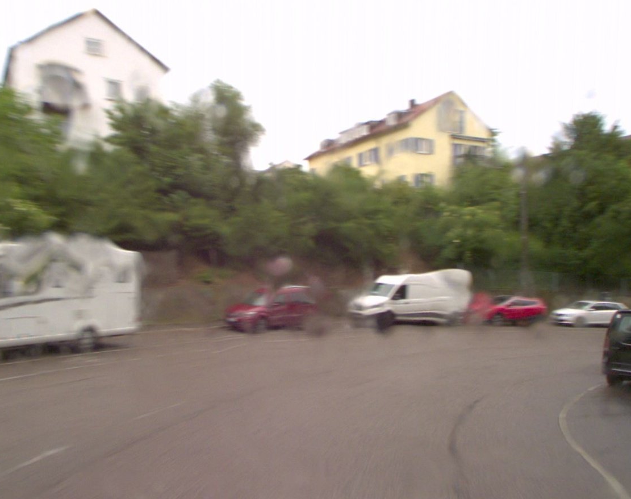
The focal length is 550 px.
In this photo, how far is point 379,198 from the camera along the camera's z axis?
35382 millimetres

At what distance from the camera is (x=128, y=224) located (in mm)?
22345

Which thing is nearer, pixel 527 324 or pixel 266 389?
pixel 266 389

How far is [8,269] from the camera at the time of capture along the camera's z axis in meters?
12.0

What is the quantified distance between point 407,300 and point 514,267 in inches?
548

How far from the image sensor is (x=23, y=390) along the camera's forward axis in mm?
8615

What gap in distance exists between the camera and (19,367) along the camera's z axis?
11.0m

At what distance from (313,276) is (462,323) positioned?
27.2 ft

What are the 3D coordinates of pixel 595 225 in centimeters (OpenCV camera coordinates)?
(1699, -125, 3679)

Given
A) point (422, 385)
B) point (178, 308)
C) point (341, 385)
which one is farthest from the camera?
point (178, 308)

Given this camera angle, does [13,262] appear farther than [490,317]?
No

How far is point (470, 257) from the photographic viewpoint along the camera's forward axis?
114ft

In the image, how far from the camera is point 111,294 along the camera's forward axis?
49.1 feet

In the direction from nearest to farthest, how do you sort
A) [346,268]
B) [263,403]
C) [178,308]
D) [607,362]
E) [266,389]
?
[263,403] → [266,389] → [607,362] → [178,308] → [346,268]

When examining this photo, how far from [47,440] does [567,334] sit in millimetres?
26320

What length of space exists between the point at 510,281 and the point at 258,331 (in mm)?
21675

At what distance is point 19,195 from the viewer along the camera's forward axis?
19812 mm

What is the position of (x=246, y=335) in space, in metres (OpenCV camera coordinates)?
(-2.66, 3.19, 20.27)

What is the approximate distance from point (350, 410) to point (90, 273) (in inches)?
354

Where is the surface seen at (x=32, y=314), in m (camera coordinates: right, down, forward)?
(-6.83, 1.51, 12.44)

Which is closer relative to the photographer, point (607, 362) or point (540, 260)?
point (607, 362)

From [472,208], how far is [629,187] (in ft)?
33.7

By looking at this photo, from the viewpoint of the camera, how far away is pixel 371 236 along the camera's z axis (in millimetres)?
32985
